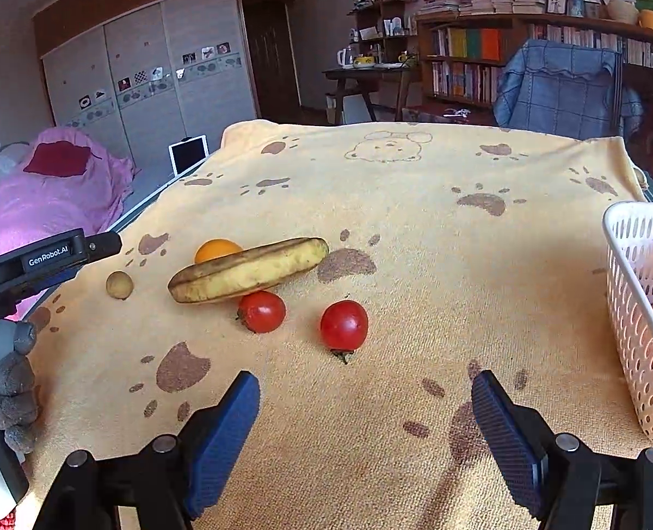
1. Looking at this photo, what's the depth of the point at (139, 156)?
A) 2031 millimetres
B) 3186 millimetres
B
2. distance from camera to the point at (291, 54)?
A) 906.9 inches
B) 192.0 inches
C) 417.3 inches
B
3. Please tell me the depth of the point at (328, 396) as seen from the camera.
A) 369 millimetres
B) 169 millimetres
B
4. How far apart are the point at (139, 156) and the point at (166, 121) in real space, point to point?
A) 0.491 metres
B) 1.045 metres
A
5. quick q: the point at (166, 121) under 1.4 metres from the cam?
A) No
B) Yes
A
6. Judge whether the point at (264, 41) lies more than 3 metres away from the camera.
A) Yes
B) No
A
